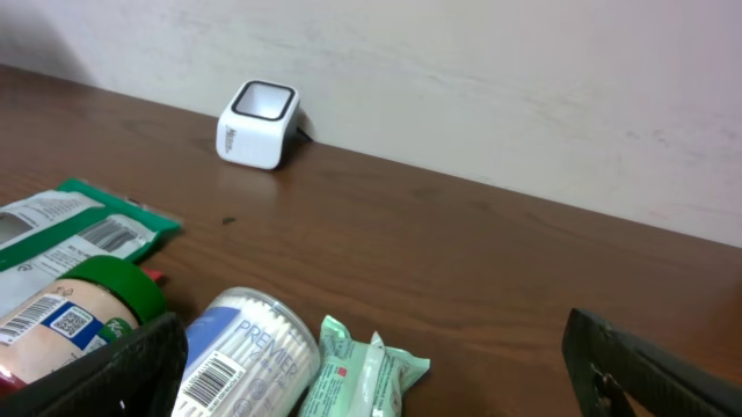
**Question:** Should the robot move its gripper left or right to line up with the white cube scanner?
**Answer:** Left

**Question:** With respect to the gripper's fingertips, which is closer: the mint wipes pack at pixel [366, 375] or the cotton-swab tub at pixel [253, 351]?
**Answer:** The cotton-swab tub

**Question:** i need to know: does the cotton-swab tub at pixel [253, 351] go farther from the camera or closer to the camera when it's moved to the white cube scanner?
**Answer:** Farther

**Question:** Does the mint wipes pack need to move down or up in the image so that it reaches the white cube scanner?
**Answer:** Up

